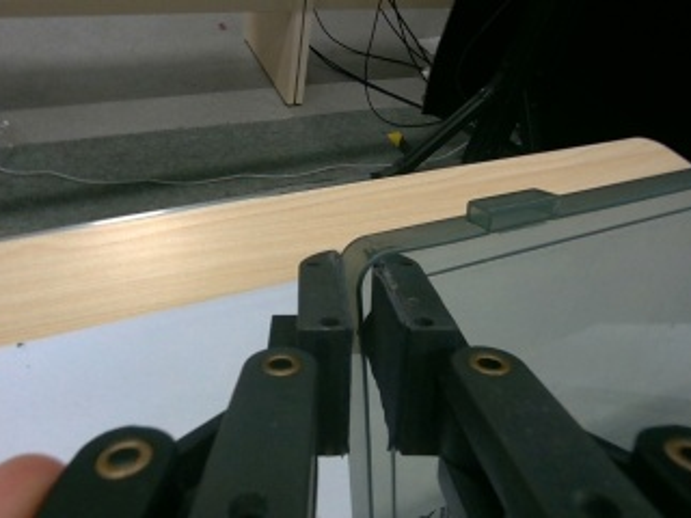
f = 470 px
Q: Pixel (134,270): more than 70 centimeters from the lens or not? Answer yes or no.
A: No.
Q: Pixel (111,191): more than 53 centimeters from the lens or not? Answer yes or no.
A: Yes.
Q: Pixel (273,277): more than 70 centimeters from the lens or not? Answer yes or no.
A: No.
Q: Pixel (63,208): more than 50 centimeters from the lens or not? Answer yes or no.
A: Yes.
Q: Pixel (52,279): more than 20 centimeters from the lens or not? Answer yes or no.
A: Yes.
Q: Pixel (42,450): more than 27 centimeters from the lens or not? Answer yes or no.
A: No.
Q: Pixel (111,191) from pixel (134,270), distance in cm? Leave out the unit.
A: 109.8
